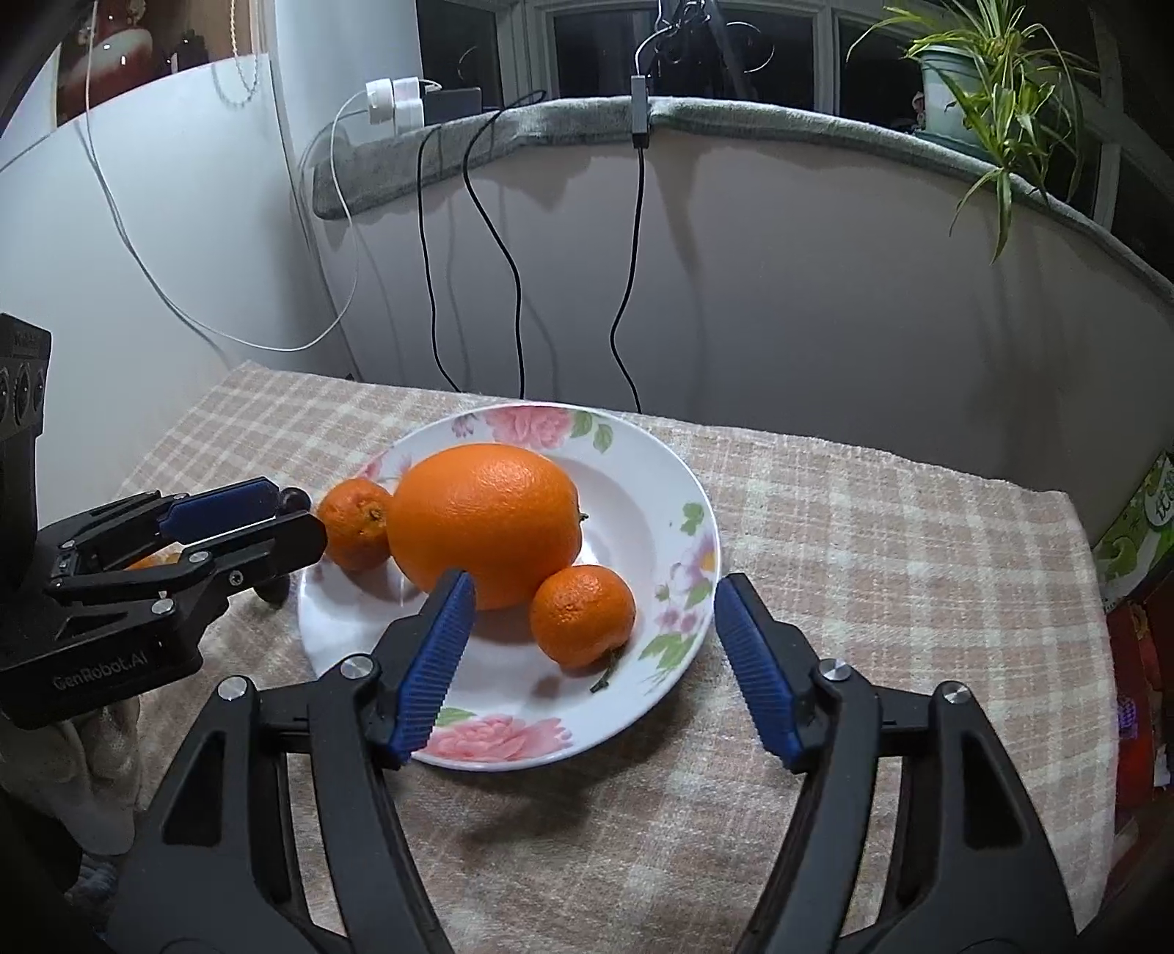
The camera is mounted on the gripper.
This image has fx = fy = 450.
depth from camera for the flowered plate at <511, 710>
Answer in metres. 0.137 metres.
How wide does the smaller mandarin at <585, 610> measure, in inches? 1.4 inches.
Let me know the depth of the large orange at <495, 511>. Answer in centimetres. 14.6 centimetres.
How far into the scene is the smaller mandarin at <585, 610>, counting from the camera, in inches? 5.5 inches.
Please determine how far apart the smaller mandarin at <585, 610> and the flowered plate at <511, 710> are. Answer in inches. 1.8 inches.
